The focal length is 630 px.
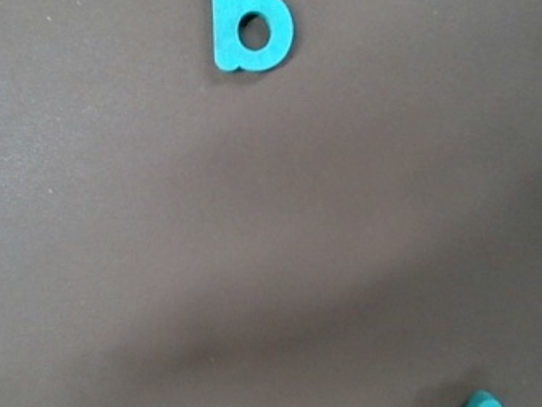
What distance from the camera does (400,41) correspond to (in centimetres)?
20.3

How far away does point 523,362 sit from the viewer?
0.218 metres

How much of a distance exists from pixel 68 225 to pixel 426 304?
0.403 feet

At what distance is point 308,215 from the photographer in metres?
0.208

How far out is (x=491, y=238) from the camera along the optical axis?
0.212 m

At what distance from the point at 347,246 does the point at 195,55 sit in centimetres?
8.0

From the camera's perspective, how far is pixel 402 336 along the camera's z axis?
0.703ft

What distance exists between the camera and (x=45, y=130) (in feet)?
0.657

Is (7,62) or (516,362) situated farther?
(516,362)

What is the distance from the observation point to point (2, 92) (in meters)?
0.198

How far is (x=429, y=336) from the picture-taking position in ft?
0.705

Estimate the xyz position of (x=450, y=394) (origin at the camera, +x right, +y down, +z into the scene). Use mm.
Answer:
(62, 66, 218)

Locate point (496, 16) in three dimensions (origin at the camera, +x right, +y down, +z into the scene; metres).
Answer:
(0.072, -0.060, 0.204)

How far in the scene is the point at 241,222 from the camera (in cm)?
20.7

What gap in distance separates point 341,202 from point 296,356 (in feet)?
0.179

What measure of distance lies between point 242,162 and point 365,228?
4.6 centimetres

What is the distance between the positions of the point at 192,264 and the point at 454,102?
0.330 ft

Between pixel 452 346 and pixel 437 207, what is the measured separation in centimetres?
4.8

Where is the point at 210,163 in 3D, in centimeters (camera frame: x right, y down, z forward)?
(-2.0, -1.3, 20.4)
